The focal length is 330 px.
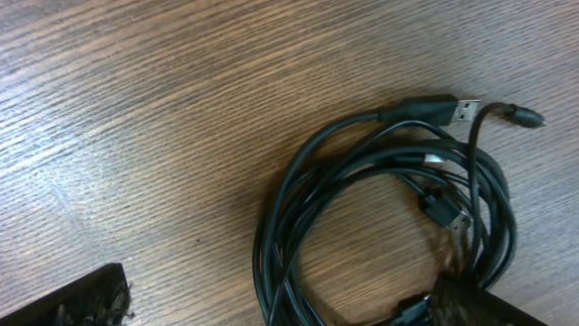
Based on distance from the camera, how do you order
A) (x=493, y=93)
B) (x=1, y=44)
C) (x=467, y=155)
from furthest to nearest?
(x=493, y=93), (x=467, y=155), (x=1, y=44)

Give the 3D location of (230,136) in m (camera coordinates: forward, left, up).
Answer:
(0.145, 0.026, 0.012)

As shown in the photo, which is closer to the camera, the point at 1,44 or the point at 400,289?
the point at 1,44

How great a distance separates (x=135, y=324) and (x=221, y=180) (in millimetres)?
83

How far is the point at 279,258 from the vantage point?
15.1cm

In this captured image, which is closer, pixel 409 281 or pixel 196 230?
pixel 196 230

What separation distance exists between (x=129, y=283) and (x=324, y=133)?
0.11 meters

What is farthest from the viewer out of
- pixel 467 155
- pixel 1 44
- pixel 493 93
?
pixel 493 93

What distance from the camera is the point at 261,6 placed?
5.39 inches

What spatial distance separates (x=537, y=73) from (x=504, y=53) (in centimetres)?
2.3

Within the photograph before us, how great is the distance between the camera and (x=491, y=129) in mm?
173

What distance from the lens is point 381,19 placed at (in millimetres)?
149

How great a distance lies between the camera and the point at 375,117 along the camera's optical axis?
0.15 meters

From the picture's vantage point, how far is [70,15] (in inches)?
4.84

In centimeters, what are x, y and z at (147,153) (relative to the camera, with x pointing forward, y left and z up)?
(14.0, 6.1, 0.4)

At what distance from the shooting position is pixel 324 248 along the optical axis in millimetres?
167

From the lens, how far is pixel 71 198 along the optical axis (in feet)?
0.45

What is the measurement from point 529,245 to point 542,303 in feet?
0.15

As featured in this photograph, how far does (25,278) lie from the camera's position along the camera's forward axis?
13.9 centimetres

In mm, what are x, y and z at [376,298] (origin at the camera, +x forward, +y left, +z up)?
(181, -48, -75)

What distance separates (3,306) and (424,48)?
0.735ft

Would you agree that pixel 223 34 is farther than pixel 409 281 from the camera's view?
No
